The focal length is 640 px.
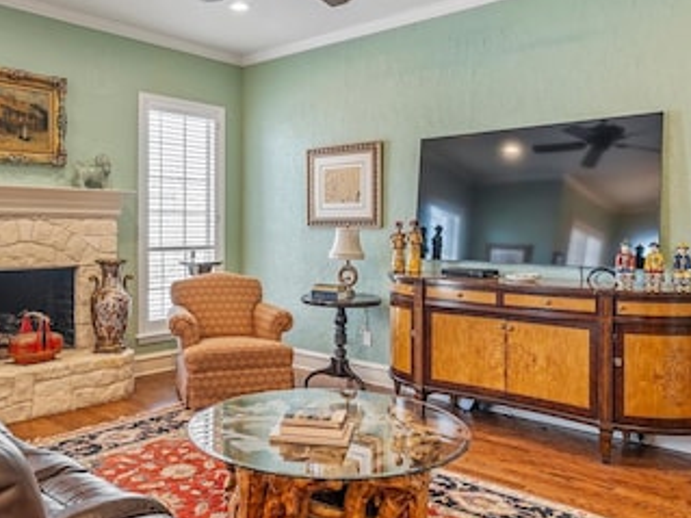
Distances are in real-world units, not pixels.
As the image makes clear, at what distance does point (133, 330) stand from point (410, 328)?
2399 millimetres

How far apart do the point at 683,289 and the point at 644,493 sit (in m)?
1.13

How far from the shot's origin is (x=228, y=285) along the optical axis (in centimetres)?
465

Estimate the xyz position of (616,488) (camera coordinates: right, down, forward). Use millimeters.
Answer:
(1299, 1114, 3333)

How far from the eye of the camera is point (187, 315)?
430cm

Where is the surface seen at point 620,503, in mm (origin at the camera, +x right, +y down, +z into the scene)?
(1243, 1119, 3144)

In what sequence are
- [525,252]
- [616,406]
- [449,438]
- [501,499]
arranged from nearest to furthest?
1. [449,438]
2. [501,499]
3. [616,406]
4. [525,252]

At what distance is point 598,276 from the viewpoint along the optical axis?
4.17 metres

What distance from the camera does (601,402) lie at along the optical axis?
3.65 metres

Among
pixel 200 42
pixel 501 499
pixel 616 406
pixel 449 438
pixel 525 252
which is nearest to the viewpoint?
pixel 449 438

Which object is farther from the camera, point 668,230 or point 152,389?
point 152,389

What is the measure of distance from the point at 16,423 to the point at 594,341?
11.5 ft

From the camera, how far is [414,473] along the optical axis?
2.20 m

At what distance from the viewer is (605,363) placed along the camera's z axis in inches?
143

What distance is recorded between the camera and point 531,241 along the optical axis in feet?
14.2

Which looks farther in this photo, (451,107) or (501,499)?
(451,107)

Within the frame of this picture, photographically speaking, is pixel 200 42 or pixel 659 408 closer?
pixel 659 408

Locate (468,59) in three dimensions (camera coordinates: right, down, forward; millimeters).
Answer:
(867, -1442, 4687)

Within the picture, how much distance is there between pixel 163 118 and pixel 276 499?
3999 millimetres

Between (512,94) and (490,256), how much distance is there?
1125 millimetres

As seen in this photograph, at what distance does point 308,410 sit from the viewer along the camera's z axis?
2.80 meters

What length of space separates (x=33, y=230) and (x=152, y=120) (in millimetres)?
1509

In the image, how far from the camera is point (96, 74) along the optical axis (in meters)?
4.92
